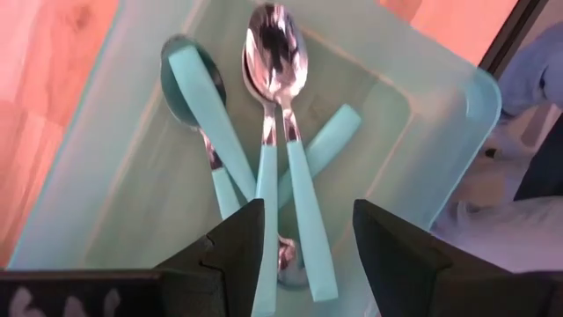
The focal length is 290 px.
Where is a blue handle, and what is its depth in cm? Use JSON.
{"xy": [315, 247], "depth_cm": 18.1}
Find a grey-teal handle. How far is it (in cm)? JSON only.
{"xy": [335, 135], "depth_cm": 20.0}
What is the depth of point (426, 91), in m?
0.210
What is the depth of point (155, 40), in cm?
18.2
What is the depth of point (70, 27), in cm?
17.5
